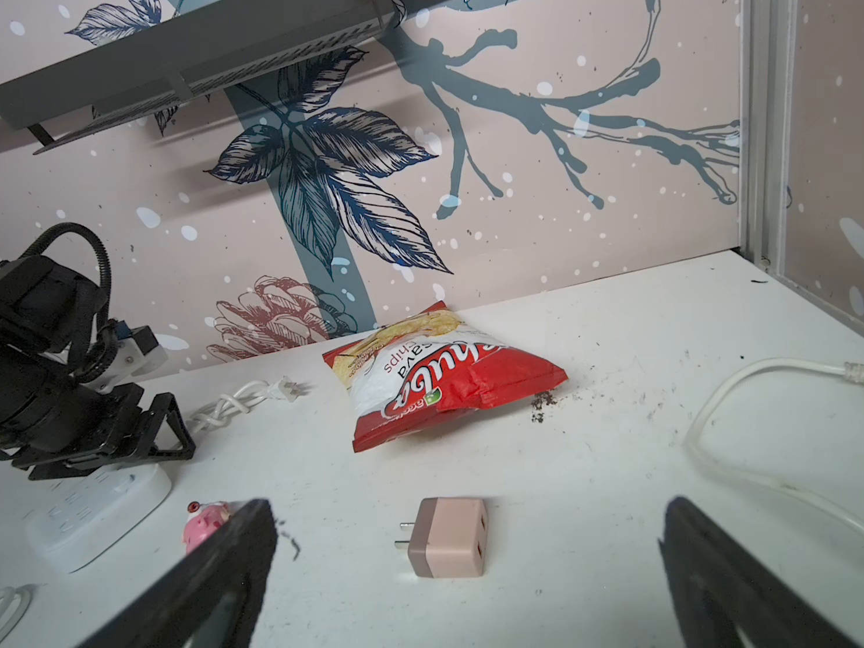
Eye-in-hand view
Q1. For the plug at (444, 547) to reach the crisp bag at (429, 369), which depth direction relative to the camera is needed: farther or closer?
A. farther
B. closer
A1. A.

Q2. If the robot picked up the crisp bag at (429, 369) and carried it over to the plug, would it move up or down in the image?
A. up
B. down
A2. B.

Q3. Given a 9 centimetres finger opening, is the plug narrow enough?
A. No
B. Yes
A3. B.

